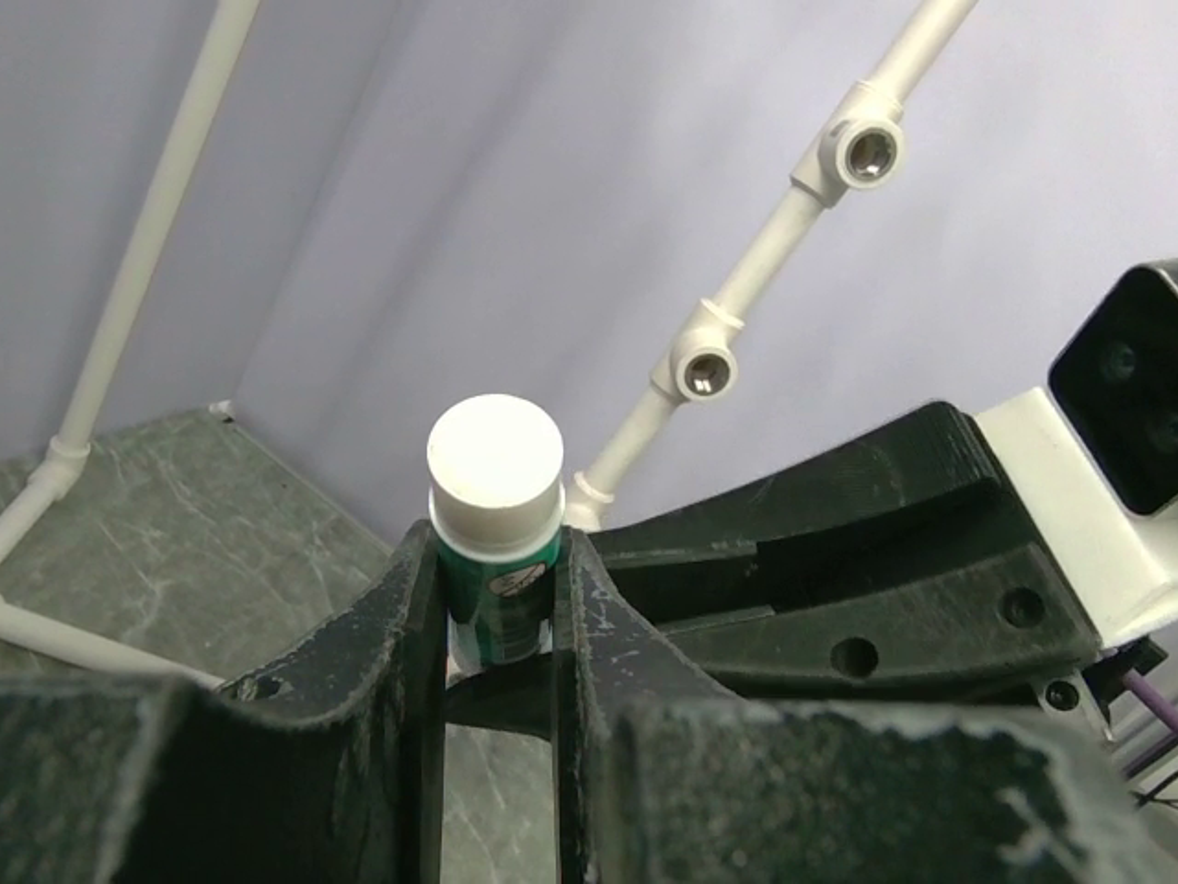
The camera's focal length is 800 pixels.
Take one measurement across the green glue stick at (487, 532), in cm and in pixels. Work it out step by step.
True size: about 1.8 cm
Edge pixels: (439, 534), (561, 530)
Size in pixels = sqrt((561 - 439)^2 + (534 - 530)^2) = 122 px
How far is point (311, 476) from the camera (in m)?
1.014
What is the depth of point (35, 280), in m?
0.654
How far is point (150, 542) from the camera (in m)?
0.761
